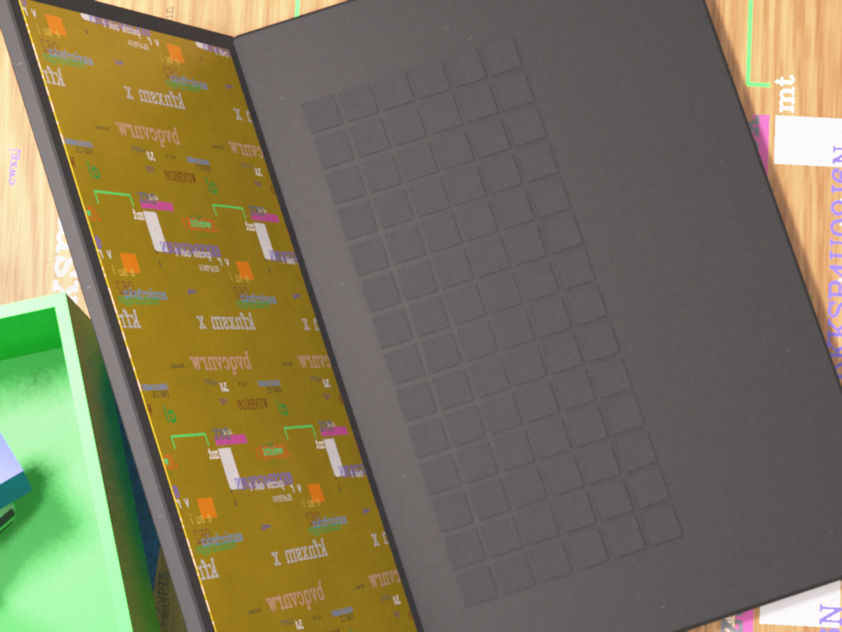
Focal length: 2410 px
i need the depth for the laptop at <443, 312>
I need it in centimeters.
119.4 cm

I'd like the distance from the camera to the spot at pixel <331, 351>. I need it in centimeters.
119.1 cm

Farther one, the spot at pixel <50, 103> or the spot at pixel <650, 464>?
the spot at pixel <650, 464>

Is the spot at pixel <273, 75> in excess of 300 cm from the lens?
no

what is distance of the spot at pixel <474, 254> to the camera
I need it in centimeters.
119.8 cm

